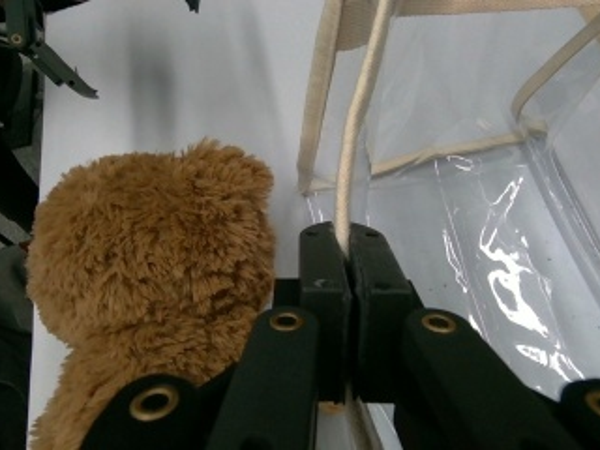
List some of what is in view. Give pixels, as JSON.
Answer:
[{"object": "clear plastic bag", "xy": [501, 188]}]

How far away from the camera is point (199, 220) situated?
0.666 feet

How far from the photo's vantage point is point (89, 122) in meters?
0.38

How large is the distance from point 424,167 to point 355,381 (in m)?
0.27

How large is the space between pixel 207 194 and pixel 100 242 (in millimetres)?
57

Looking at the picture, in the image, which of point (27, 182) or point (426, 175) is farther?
point (27, 182)

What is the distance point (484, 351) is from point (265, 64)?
0.37 meters

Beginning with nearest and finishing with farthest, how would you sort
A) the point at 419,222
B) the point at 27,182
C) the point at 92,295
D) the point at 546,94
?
the point at 92,295 < the point at 419,222 < the point at 546,94 < the point at 27,182

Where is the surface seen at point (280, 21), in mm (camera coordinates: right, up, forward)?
(-19, 201, 401)

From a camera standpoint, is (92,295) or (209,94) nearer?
(92,295)

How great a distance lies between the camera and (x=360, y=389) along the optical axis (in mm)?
78

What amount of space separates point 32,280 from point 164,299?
69 mm

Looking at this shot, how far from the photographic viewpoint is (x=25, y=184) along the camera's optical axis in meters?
0.52

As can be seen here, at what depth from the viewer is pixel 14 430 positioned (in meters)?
0.34

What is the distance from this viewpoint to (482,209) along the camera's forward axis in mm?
306

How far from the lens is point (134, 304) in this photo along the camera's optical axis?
18.2 centimetres

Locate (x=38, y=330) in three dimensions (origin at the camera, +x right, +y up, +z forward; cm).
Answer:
(-19.7, -8.0, 30.3)

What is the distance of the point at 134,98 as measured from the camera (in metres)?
0.38
